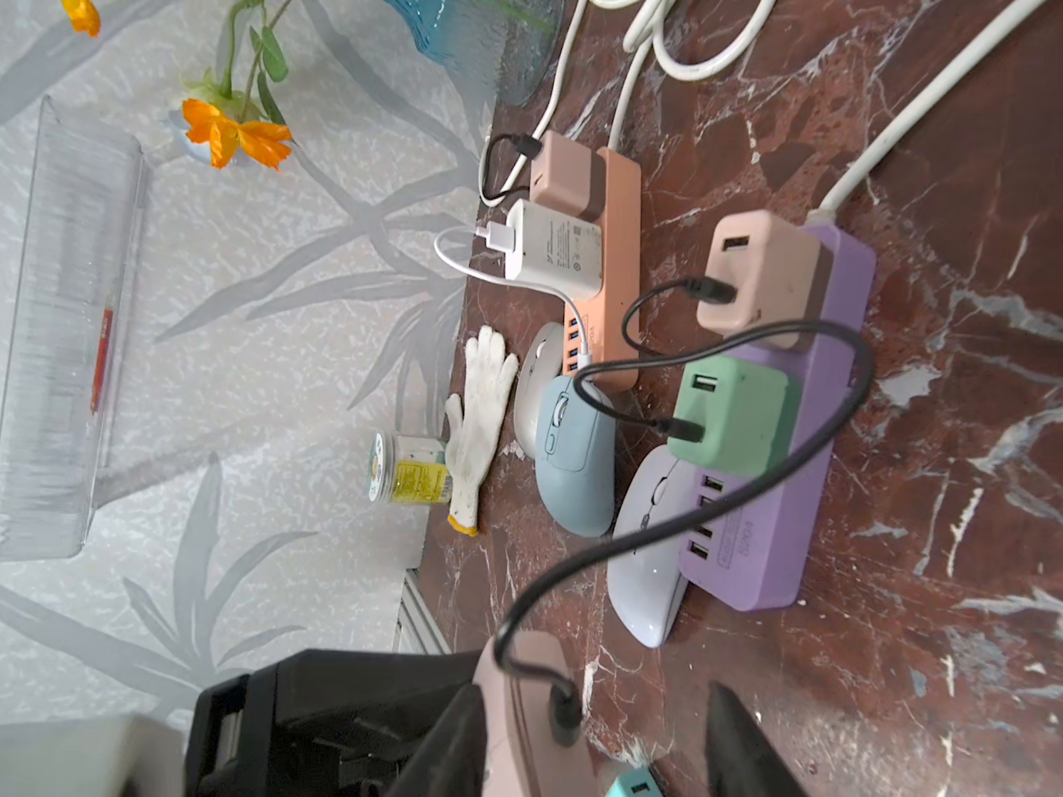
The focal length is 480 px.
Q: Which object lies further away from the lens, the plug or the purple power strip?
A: purple power strip
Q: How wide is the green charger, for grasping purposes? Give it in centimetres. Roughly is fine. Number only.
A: 5
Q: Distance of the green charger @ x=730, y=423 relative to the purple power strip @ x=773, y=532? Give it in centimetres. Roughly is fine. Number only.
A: 6
